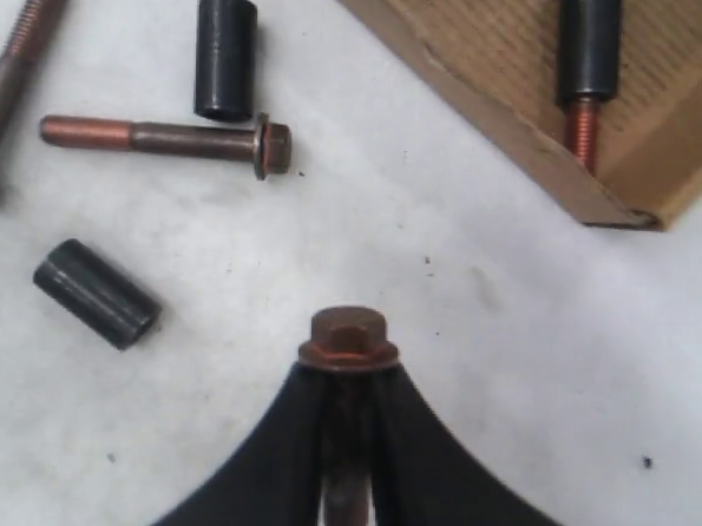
Prompt: How far off is the bolt @ (347, 339) from whoever took this picture in mm?
Response: 109 mm

Prompt: Please tell me the depth of point (537, 76) as seen from the camera. Answer in mm.
Response: 189 mm

Prompt: Estimate how far from the lens point (566, 262) is. Answer in mm.
Response: 197 mm

Prompt: Based on this photo, what's the distance between the bolt @ (347, 339) and point (558, 323) in mm?
Response: 115 mm

